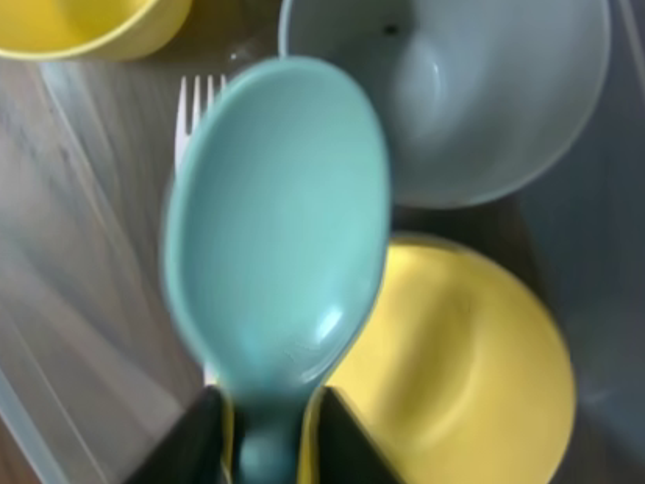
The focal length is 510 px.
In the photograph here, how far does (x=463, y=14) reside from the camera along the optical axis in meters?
0.20

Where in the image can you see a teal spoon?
(278, 230)

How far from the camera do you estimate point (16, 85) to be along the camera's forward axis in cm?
19.6

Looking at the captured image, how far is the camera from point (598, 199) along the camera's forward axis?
0.23m

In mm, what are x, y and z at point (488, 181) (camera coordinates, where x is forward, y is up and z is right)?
(141, 16, 44)

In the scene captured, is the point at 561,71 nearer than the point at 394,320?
Yes

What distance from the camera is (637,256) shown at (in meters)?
0.24

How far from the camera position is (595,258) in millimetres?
234

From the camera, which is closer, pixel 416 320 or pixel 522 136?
pixel 522 136

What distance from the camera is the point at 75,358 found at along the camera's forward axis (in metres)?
0.22

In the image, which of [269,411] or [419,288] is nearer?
[269,411]

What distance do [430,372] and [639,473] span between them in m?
0.12

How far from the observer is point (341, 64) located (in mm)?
203

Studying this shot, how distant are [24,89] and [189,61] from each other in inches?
2.77

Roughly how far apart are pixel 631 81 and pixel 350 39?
4.57 inches

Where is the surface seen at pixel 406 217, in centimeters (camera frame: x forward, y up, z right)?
(22.1, 1.0, 3.5)

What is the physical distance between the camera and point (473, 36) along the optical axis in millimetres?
194

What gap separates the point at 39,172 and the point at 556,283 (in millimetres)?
230
